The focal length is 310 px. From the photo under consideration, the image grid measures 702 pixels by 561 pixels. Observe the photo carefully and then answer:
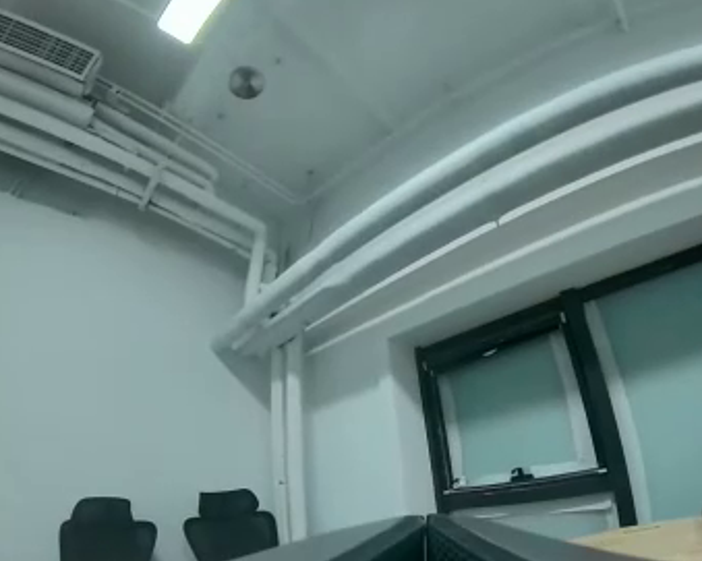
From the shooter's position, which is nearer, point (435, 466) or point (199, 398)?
point (435, 466)

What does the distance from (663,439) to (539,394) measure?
24.08 inches

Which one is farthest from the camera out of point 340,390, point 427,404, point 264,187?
point 264,187

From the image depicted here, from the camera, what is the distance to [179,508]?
135.4cm

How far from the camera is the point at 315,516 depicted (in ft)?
5.010

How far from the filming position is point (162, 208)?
1.958 m

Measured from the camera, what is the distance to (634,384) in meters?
0.935

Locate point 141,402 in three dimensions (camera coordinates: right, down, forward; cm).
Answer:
(-120.3, 59.8, 156.9)

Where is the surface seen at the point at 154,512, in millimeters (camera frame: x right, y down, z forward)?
(-1115, 1103, 1267)

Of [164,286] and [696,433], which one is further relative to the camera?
[164,286]

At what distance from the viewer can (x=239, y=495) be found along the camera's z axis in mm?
1462

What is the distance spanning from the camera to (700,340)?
792mm

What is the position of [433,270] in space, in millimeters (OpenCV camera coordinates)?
(400, -60, 1524)

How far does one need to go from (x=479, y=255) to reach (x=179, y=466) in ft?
6.396

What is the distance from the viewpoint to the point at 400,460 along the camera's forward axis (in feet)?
4.175

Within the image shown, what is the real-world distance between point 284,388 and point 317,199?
1.474 m

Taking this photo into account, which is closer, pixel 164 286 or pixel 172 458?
pixel 172 458

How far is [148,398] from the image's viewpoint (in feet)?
5.268

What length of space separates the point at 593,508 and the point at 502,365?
83.5 cm

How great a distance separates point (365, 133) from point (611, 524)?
8.836 ft

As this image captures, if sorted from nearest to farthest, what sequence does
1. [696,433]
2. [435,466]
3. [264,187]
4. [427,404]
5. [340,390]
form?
[696,433] → [435,466] → [427,404] → [340,390] → [264,187]

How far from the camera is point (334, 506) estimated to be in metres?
1.458

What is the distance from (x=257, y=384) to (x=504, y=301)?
1.705m
